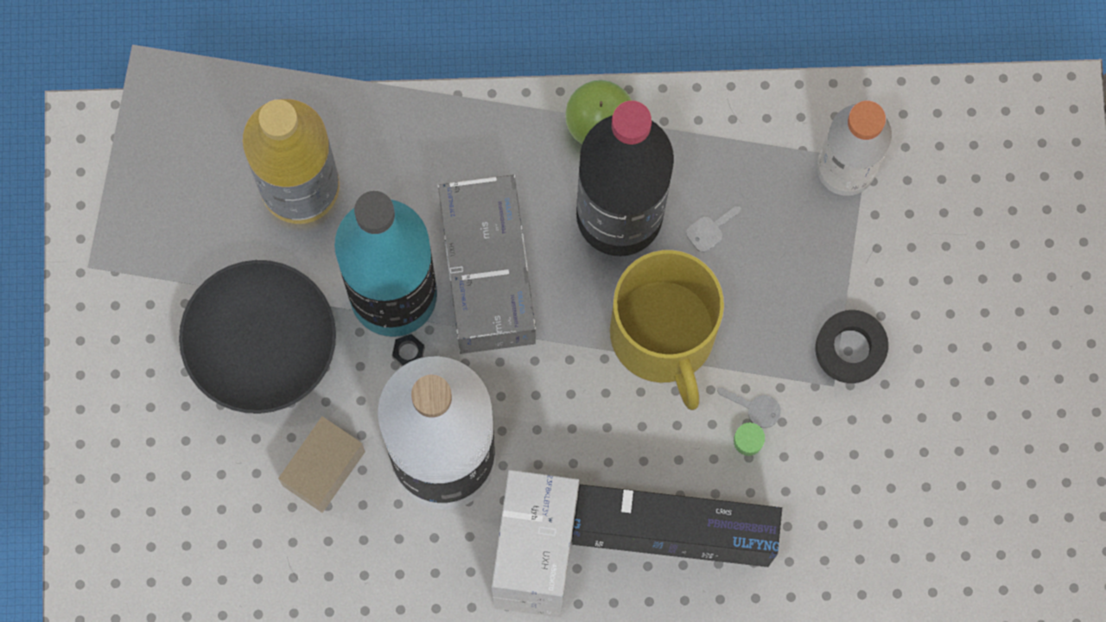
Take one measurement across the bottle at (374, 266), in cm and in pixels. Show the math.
True size ≈ 7.3 cm
Edge pixels: (342, 276), (430, 250)
Size in the image = √((430 - 342)² + (276 - 250)²) = 92 px
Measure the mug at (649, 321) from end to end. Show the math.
True size ≈ 9.1 cm
Edge pixels: (612, 311), (714, 338)
Size in the image = √((714 - 612)² + (338 - 311)²) = 106 px
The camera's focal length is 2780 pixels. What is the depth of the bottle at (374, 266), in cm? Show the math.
Distance from the camera = focal length × true size / size in the image = 2780 × 7.3 / 92 = 220.6 cm
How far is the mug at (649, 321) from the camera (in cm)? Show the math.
Distance from the camera = focal length × true size / size in the image = 2780 × 9.1 / 106 = 238.7 cm
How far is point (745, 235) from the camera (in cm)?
241.4
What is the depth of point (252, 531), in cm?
235.8
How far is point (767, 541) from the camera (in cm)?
226.4
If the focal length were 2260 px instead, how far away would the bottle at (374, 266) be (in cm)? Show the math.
Distance from the camera = focal length × true size / size in the image = 2260 × 7.3 / 92 = 179.3 cm
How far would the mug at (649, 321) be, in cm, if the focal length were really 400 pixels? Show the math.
Distance from the camera = focal length × true size / size in the image = 400 × 9.1 / 106 = 34.3 cm
